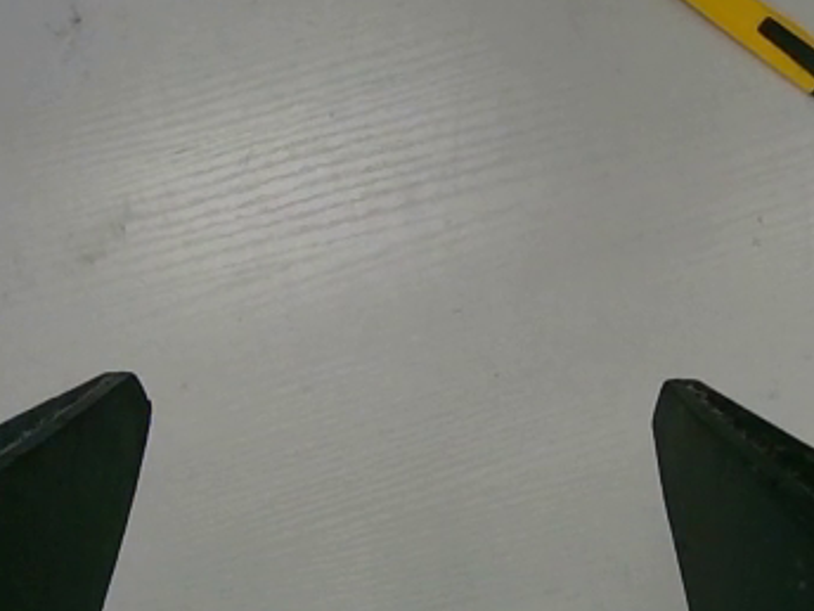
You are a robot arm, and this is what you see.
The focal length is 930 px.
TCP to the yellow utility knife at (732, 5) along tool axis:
7.7 in.
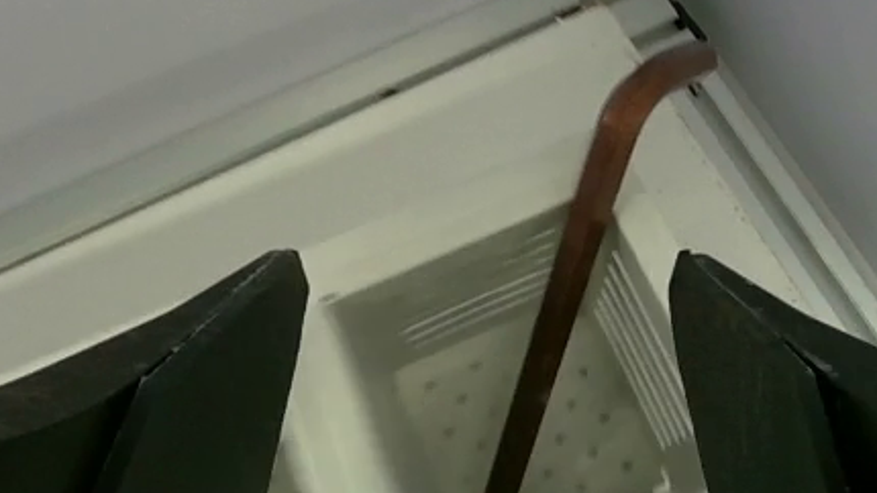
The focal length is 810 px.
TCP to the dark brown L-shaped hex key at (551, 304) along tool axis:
1.0 in.
